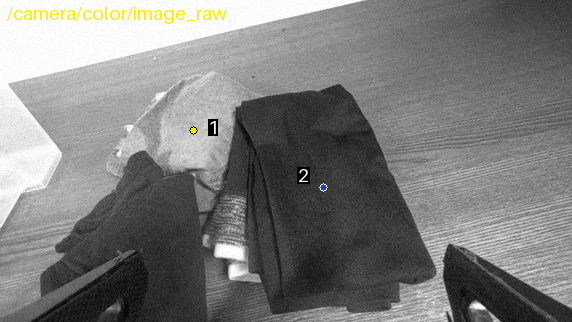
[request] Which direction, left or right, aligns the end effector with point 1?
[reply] left
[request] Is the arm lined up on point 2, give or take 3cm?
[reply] No.
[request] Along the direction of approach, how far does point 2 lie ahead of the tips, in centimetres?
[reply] 11
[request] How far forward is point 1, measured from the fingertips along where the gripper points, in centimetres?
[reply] 19
